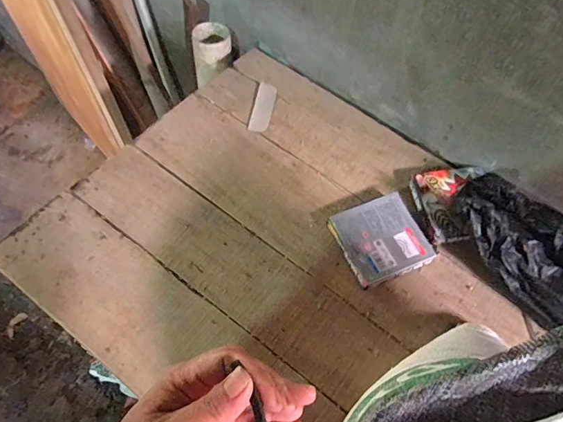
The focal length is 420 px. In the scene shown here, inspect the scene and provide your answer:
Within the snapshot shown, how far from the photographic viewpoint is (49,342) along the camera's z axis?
1.395 m

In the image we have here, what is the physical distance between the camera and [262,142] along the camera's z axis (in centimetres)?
84.5

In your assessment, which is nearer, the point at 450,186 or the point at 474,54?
the point at 474,54

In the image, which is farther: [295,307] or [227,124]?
[227,124]

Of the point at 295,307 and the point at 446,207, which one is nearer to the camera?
the point at 295,307

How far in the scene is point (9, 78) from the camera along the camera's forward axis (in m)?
2.102

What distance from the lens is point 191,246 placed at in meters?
0.716

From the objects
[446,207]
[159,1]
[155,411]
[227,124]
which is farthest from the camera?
[159,1]

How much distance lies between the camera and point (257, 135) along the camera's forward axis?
855 mm

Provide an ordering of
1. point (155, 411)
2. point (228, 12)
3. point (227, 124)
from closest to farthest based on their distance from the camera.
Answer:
point (155, 411), point (227, 124), point (228, 12)

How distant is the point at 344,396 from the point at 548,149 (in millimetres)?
512

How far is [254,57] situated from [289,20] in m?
0.123

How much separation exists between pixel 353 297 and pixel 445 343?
152 millimetres

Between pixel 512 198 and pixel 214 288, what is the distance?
0.524 meters

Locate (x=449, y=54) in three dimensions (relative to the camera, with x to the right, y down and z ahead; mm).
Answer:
(270, -246, 728)

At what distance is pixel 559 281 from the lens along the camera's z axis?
2.346 ft

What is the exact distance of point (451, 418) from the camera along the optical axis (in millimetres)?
382

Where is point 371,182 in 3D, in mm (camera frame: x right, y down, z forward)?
(169, -50, 822)

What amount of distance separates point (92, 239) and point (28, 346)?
0.982m

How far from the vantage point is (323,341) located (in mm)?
647

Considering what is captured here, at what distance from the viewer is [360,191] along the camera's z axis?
80.8 centimetres

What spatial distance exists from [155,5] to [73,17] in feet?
0.699

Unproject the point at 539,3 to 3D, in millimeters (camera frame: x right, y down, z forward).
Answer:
(335, -266, 600)
